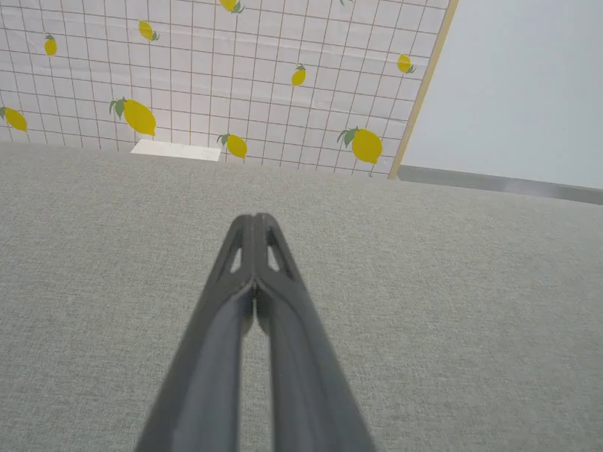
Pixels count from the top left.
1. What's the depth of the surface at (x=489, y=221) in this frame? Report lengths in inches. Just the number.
17.1
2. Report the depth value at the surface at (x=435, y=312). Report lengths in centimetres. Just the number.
29.8
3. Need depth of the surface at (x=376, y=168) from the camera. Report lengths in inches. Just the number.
40.4
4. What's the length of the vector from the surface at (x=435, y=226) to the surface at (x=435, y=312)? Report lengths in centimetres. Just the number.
12.6
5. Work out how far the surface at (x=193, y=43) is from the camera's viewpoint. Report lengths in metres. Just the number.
0.797
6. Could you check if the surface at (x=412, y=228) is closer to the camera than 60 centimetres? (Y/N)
Y
